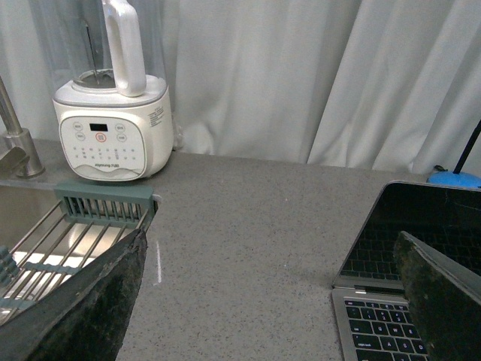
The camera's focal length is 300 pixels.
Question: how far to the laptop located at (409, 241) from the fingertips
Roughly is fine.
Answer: 4 centimetres

